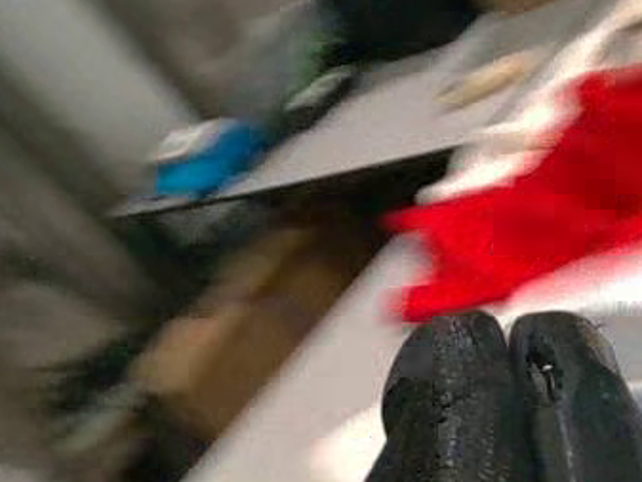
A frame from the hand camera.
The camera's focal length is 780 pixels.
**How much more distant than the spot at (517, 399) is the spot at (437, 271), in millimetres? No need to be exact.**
572 mm

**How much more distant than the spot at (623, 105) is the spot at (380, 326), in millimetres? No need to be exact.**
188 mm

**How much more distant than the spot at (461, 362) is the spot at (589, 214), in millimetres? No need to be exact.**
440 mm

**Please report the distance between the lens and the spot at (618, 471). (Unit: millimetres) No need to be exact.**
59 mm

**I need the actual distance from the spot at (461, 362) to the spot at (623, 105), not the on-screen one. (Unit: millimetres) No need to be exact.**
442 mm

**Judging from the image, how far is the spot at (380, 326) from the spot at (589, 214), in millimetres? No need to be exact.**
216 mm

